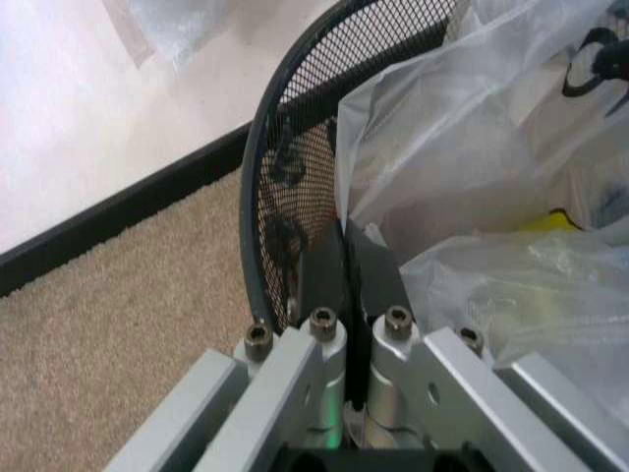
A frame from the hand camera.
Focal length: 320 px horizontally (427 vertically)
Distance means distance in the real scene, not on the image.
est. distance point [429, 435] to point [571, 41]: 19 centimeters
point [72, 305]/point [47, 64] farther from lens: point [72, 305]
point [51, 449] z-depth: 36 centimeters
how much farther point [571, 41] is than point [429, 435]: 10 centimeters
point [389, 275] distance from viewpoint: 11 centimeters
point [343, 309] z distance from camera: 10 centimeters
